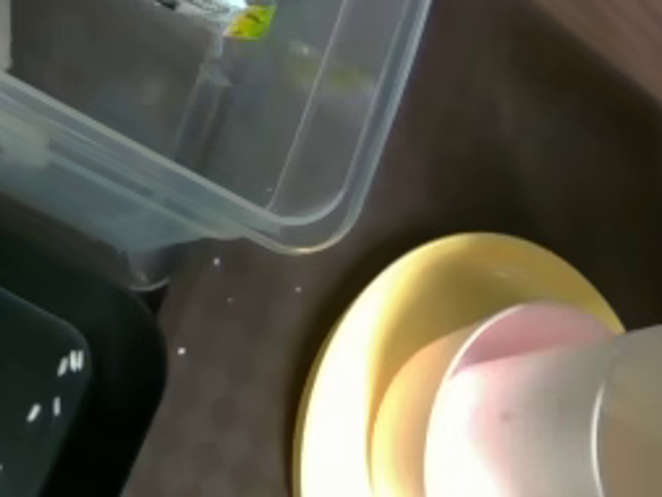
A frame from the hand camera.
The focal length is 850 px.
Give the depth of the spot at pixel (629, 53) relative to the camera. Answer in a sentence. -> The camera sees the spot at pixel (629, 53) at a depth of 47.0 cm.
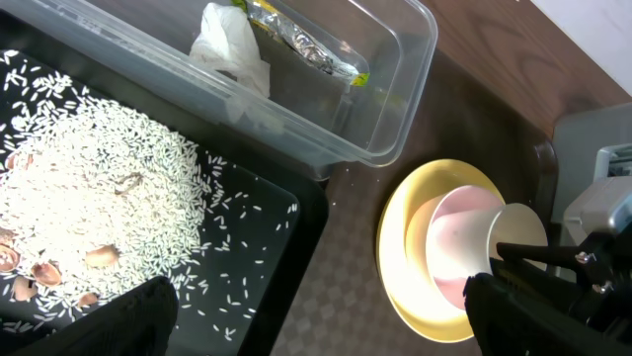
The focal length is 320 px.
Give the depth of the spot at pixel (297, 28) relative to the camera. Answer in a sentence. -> The camera sees the spot at pixel (297, 28) at a depth of 25.5 cm.
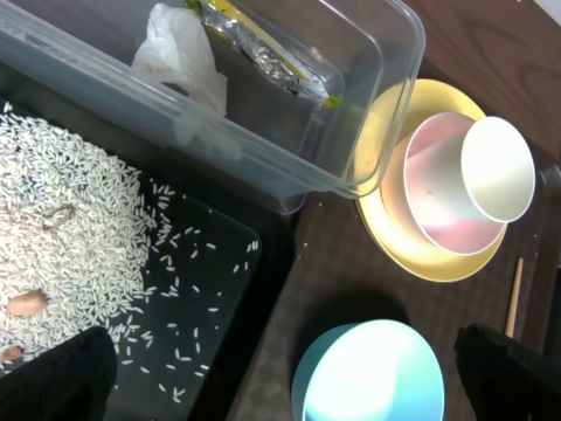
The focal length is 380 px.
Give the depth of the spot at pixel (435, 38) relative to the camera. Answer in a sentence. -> The camera sees the spot at pixel (435, 38) at a depth of 39.0 cm.
